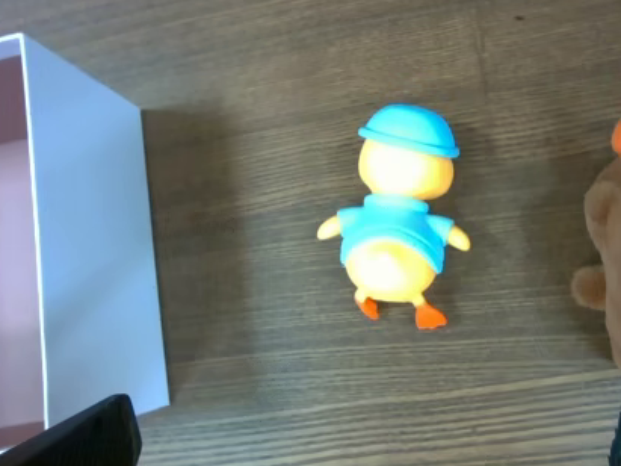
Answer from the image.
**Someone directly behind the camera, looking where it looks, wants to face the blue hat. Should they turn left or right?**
right

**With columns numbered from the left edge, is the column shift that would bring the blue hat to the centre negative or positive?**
negative

